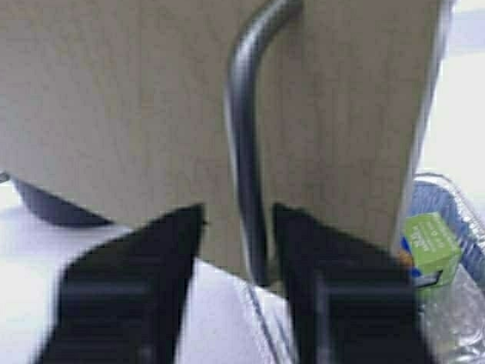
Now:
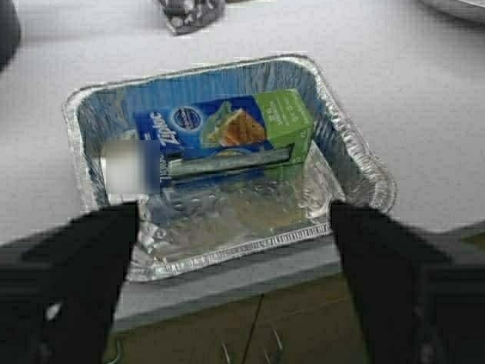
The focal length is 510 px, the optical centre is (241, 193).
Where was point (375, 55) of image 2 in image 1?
out of view
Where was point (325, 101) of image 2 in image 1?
[468, 223]
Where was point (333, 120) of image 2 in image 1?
[479, 243]
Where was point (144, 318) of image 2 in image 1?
out of view
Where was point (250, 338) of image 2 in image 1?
out of view
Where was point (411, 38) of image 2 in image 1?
out of view
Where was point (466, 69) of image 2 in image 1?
out of view
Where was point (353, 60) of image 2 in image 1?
out of view
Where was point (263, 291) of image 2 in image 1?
out of view
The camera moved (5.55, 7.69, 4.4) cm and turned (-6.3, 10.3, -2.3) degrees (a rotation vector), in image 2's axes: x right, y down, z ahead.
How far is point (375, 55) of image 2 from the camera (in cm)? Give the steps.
Match in image 1: out of view, so can't triangulate
Estimated depth: about 69.8 cm
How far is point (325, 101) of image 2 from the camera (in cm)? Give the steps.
Match in image 1: (468, 223)
Lens distortion: small
Corrected for the turn = (468, 223) rotated by (6.3, -10.3, 2.3) degrees = (365, 173)
Shift in y = 173 - 101 = 72 px
Pixels from centre = 173 - 193 = -20 px
Depth = (focal length * move down - pixels from centre * move ahead) / shift = (510 * 7.69 - (-20) * 4.4) / 72 = (3921.9 - (-88)) / 72 = 4009.9 / 72 = 55.7 cm
